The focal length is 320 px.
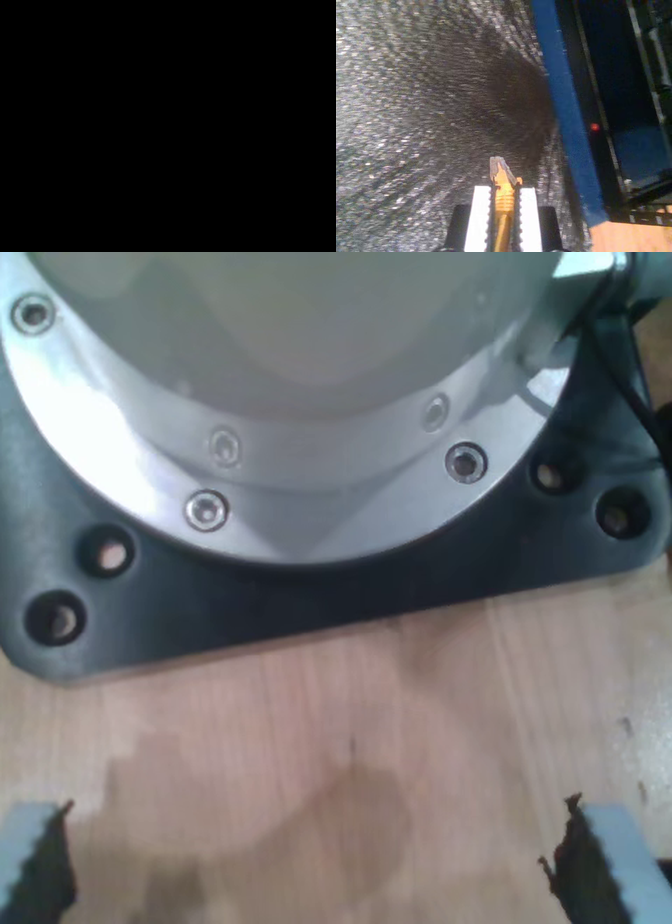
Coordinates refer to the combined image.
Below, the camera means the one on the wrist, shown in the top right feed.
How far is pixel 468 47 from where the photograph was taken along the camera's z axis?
0.397 m

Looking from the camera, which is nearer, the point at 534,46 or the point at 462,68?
the point at 462,68

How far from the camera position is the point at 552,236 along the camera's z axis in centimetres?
18.9

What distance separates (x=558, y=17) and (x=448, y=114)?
24.9cm

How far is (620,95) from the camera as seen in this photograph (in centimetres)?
52.1

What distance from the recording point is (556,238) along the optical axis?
188mm

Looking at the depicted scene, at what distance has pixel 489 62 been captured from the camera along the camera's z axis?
1.340 ft

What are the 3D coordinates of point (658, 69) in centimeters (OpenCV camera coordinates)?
(18.0, -6.6, 38.3)

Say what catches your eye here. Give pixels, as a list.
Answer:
- cable [503, 207]

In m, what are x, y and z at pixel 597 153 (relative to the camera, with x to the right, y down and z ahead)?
(0.135, 0.043, 0.481)

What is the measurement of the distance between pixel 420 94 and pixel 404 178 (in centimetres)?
9.3

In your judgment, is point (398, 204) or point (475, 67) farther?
point (475, 67)

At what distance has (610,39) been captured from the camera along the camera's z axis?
50.6 centimetres

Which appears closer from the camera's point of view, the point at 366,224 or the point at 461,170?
the point at 366,224

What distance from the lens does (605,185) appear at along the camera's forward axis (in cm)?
47.9

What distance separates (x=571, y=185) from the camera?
1.421 ft

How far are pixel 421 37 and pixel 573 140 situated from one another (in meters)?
0.250

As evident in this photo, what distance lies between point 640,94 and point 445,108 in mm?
338
